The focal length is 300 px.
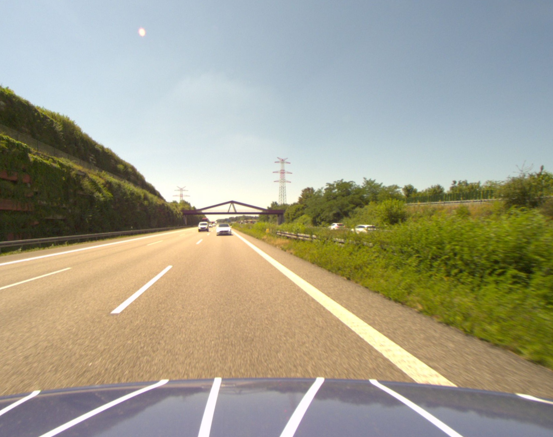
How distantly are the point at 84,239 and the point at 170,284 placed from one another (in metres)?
27.2

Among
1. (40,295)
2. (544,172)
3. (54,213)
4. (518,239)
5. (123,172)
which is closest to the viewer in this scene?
(518,239)

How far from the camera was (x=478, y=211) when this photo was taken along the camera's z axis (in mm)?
40845

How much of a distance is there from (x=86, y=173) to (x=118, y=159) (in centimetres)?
3160

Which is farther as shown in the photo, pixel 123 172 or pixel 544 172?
pixel 123 172

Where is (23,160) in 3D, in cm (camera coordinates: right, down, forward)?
(-2184, -506, 2244)

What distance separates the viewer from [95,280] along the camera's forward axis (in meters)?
8.36

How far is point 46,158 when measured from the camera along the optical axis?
26624 millimetres

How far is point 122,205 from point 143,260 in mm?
37880

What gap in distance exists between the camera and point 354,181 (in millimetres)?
79604

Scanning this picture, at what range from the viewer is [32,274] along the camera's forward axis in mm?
9264

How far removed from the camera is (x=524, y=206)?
35.0 meters

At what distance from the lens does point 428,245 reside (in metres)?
7.19

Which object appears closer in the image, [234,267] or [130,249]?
[234,267]

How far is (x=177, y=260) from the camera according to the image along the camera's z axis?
513 inches

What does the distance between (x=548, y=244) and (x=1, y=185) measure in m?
28.3

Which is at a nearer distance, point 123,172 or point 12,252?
point 12,252

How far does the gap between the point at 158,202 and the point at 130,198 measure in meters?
21.8

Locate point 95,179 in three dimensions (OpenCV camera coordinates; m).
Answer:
(-24.23, -5.29, 36.59)

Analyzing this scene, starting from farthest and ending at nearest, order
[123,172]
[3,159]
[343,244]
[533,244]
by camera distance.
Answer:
[123,172] > [3,159] > [343,244] > [533,244]

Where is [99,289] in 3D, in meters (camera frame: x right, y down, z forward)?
(-4.62, 1.85, 7.04)

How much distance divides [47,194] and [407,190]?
75634mm

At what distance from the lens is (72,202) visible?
29.2 metres
